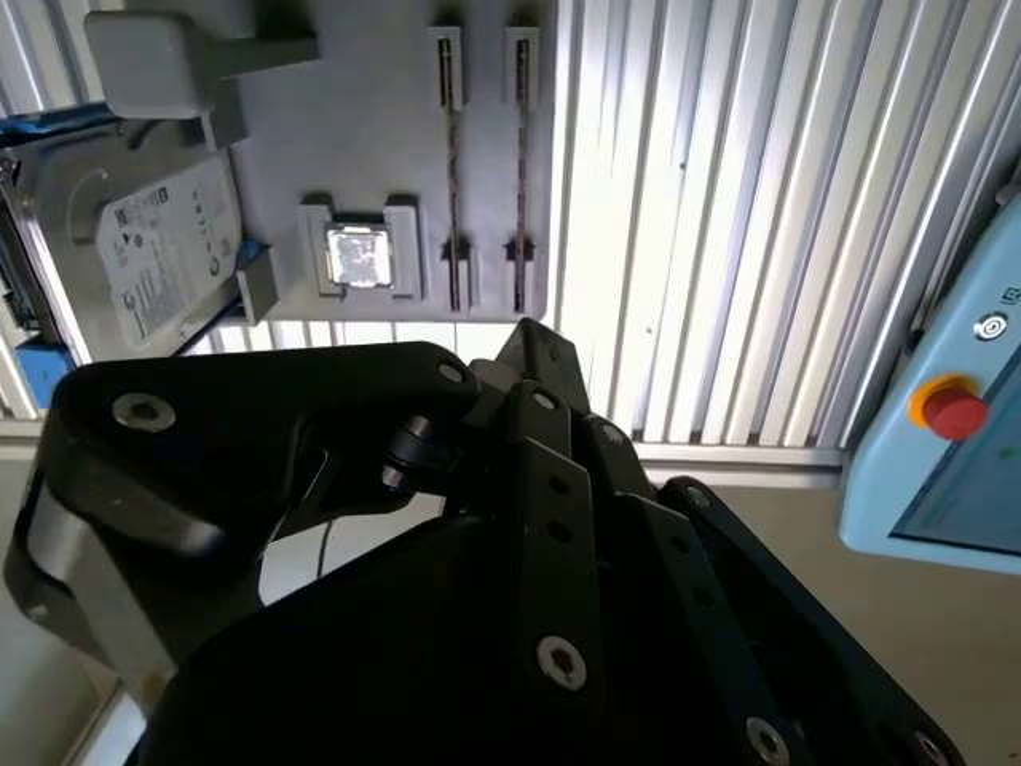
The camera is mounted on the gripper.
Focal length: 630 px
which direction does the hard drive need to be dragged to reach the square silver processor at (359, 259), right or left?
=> Right
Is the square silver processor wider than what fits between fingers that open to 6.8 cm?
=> No
